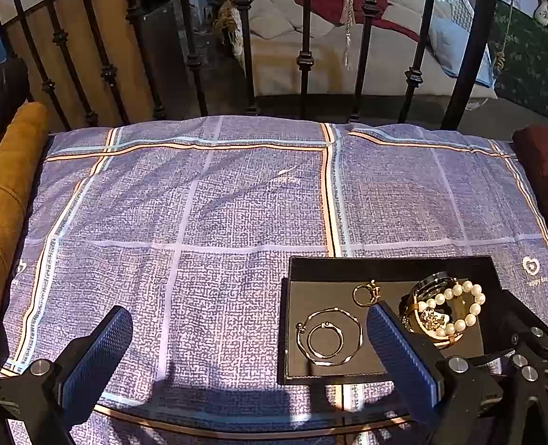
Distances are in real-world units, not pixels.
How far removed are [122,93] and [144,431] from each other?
70.0 centimetres

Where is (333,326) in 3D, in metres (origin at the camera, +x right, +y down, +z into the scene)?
(0.050, 0.085, 0.228)

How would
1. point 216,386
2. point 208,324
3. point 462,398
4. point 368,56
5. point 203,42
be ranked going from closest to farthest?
point 462,398
point 216,386
point 208,324
point 368,56
point 203,42

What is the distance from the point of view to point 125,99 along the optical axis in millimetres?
612

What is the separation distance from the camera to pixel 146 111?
25.14 inches

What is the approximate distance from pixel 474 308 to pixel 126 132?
0.460 metres

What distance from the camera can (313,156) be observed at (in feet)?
1.111

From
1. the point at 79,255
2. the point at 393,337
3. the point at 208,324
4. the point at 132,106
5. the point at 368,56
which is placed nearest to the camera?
the point at 393,337

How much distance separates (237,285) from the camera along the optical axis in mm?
250

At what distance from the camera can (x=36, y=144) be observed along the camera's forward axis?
0.318m

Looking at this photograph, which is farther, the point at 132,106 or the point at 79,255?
the point at 132,106

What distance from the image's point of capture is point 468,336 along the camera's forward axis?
0.216 metres

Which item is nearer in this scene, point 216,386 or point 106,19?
point 216,386

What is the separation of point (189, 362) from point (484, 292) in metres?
0.270

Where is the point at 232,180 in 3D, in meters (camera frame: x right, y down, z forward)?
(-0.045, -0.047, 0.318)

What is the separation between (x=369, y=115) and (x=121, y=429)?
111.2 cm

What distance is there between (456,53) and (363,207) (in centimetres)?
107.8

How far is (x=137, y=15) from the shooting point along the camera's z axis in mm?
424

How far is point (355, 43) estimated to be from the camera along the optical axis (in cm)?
96.3

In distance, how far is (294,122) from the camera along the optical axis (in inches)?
16.02

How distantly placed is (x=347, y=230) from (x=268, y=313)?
0.116 meters

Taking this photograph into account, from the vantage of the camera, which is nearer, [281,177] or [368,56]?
[281,177]

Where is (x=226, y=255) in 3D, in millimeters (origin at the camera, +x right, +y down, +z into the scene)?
(-44, 31, 268)
